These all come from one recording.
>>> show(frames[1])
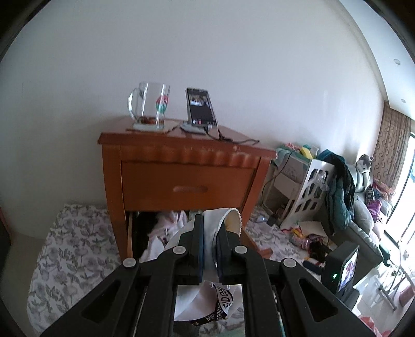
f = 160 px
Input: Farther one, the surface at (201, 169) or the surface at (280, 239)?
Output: The surface at (280, 239).
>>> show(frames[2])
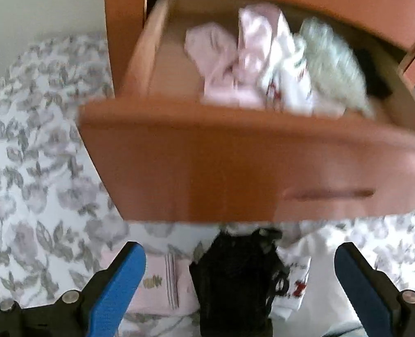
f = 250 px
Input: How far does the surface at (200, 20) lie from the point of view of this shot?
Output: 34.5 centimeters.
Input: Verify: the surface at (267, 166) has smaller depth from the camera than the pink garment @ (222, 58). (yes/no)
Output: Yes.
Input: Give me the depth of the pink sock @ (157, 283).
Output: 29.7 centimeters.
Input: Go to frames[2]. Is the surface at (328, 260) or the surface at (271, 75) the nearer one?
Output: The surface at (271, 75).
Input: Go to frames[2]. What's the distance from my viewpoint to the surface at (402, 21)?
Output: 21.5 centimeters.
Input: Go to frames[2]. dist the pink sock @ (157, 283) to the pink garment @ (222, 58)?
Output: 28.5 centimeters.
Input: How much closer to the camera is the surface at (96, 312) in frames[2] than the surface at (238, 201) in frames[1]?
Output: 44.9 centimeters.
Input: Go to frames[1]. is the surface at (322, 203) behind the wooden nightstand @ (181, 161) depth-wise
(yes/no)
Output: Yes.
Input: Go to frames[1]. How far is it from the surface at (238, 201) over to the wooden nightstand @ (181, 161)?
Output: 24.1 centimeters.
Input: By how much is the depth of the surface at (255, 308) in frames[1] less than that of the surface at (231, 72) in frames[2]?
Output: 20.5 centimeters.
